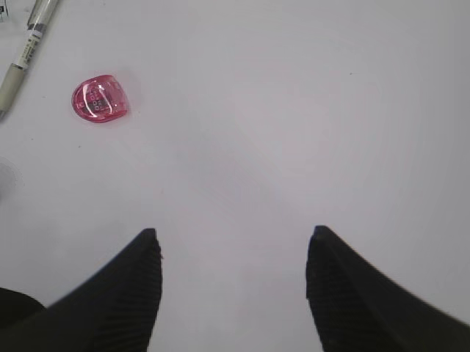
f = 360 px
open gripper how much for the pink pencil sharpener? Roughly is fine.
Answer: roughly 43 millimeters
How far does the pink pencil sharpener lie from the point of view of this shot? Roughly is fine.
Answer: roughly 304 millimeters
